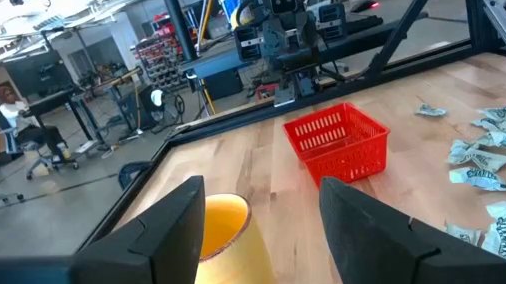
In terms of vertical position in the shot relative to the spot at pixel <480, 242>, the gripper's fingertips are further up.
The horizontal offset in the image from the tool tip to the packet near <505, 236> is 18.5 cm right.
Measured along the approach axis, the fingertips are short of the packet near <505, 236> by 9.6 cm.
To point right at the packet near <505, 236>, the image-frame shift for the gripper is down.
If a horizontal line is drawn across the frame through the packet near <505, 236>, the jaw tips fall above it.
